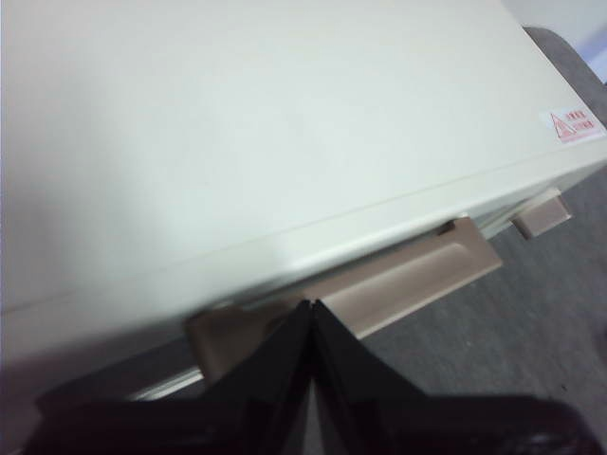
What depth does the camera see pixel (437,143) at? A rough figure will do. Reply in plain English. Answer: Pixel (437,143) has a depth from the camera of 19 centimeters.
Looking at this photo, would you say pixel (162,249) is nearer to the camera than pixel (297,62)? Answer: Yes
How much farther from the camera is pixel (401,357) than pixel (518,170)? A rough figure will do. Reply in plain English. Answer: Subtracting the depth of pixel (518,170) from that of pixel (401,357) gives 17 centimeters.
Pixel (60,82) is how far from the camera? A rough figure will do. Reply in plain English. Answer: From the lens, pixel (60,82) is about 13 centimeters away.
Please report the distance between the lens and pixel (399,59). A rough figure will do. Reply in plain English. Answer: The depth of pixel (399,59) is 22 centimeters.
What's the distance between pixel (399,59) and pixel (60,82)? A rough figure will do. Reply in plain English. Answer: The vector from pixel (399,59) to pixel (60,82) has a length of 15 centimeters.
